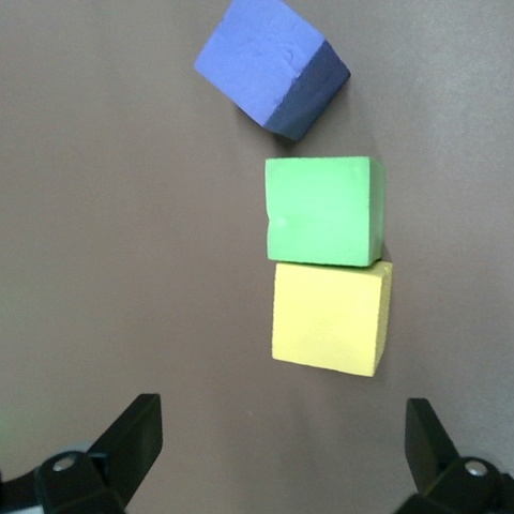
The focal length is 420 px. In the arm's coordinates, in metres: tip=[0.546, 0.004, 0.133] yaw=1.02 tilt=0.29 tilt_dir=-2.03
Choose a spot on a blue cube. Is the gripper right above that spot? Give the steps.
Blue cube: at (266, 58)
Spot straight below the gripper: (332, 351)
Error right in the image ≈ -0.035 m
Error up in the image ≈ 0.168 m
Image right, in the arm's axes = (cos(yaw), sin(yaw)) = (cos(1.02), sin(1.02)) = (0.523, 0.852)
Image up, in the arm's axes = (-sin(yaw), cos(yaw)) = (-0.852, 0.523)
Move = error right · image right + error up · image up = -0.035 · (0.523, 0.852) + 0.168 · (-0.852, 0.523) = (-0.161, 0.058) m
Goal = tip + move = (0.546, 0.004) + (-0.161, 0.058) = (0.385, 0.062) m
Length of the move = √((-0.161)² + 0.058²) = 0.171 m
Lined up (within 0.02 m)? 0.171 ≥ 0.02, so no
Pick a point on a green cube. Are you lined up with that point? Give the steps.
Green cube: at (324, 200)
Spot straight below the gripper: (332, 351)
Error right in the image ≈ -0.002 m
Error up in the image ≈ 0.088 m
Image right, in the arm's axes = (cos(yaw), sin(yaw)) = (cos(1.02), sin(1.02)) = (0.523, 0.852)
Image up, in the arm's axes = (-sin(yaw), cos(yaw)) = (-0.852, 0.523)
Move = error right · image right + error up · image up = -0.002 · (0.523, 0.852) + 0.088 · (-0.852, 0.523) = (-0.076, 0.044) m
Goal = tip + move = (0.546, 0.004) + (-0.076, 0.044) = (0.470, 0.048) m
Length of the move = √((-0.076)² + 0.044²) = 0.088 m
Lined up (within 0.02 m)? 0.088 ≥ 0.02, so no
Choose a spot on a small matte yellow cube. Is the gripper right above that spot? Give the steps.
Small matte yellow cube: at (330, 307)
Spot straight below the gripper: (332, 351)
Error right in the image ≈ -0.001 m
Error up in the image ≈ 0.026 m
Image right, in the arm's axes = (cos(yaw), sin(yaw)) = (cos(1.02), sin(1.02)) = (0.523, 0.852)
Image up, in the arm's axes = (-sin(yaw), cos(yaw)) = (-0.852, 0.523)
Move = error right · image right + error up · image up = -0.001 · (0.523, 0.852) + 0.026 · (-0.852, 0.523) = (-0.023, 0.013) m
Goal = tip + move = (0.546, 0.004) + (-0.023, 0.013) = (0.523, 0.017) m
Length of the move = √((-0.023)² + 0.013²) = 0.026 m
Lined up (within 0.02 m)? 0.026 ≥ 0.02, so no
